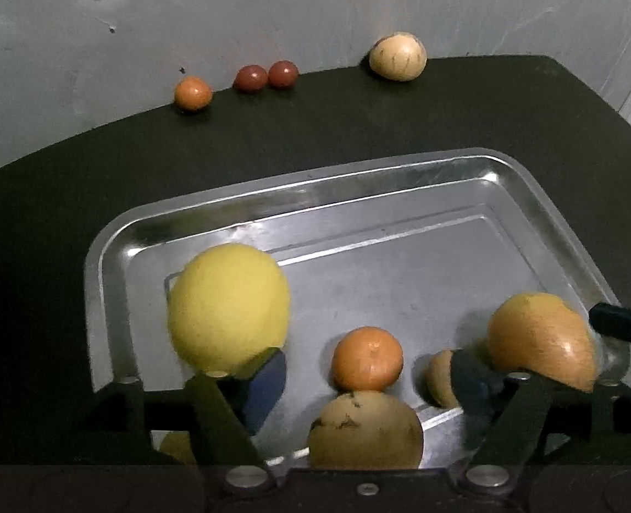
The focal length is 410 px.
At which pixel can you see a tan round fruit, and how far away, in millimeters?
(364, 430), 132 millimeters

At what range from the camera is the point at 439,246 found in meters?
0.229

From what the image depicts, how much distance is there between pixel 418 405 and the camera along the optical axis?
0.580 ft

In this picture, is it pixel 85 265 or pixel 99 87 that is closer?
pixel 85 265

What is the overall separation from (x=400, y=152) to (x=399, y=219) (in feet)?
0.202

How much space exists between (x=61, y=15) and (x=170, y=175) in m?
0.127

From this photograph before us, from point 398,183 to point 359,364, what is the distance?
0.122 meters

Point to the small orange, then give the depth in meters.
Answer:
(367, 357), 0.162 meters

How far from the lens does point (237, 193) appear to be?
21.5 centimetres

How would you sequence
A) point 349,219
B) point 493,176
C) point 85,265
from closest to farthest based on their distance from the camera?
point 85,265 < point 349,219 < point 493,176

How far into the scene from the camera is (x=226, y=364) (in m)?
0.137

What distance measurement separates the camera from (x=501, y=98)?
13.25 inches

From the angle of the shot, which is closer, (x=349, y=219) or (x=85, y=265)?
(x=85, y=265)

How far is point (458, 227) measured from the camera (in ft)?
0.780

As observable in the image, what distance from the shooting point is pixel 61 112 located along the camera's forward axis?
228 millimetres

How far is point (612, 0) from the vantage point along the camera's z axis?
379 mm

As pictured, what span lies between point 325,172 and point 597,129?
0.323 metres

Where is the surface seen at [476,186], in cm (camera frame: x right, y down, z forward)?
(10.6, -4.7, 25.7)

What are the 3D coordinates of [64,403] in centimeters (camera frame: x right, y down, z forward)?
(-11.8, 6.6, 15.7)
